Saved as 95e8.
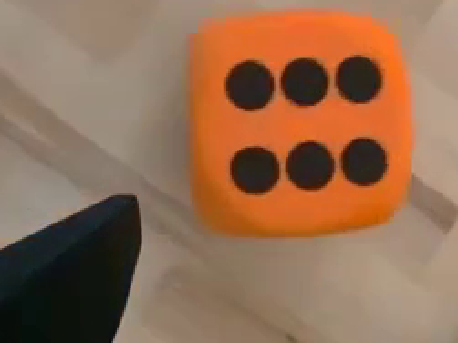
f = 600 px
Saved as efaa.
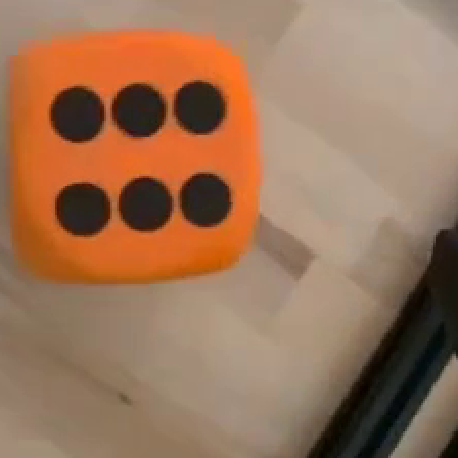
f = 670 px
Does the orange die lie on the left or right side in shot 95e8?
Right
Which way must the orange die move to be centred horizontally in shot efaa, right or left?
Right
